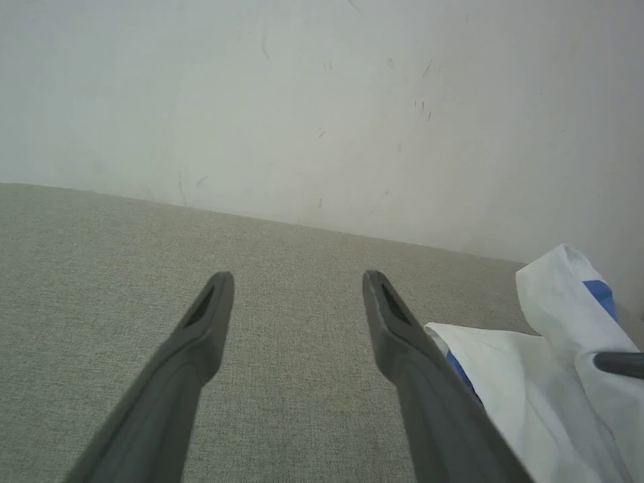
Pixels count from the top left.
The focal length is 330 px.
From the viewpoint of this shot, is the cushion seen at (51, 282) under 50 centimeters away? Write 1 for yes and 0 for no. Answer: 1
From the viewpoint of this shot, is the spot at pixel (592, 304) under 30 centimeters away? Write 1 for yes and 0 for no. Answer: 1
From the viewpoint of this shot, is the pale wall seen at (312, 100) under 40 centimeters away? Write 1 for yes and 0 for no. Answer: 0
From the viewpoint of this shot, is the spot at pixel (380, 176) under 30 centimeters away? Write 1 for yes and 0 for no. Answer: 0
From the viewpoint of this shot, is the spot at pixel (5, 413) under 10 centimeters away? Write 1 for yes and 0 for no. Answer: 0
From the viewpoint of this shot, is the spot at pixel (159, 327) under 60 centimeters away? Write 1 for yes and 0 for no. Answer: 1
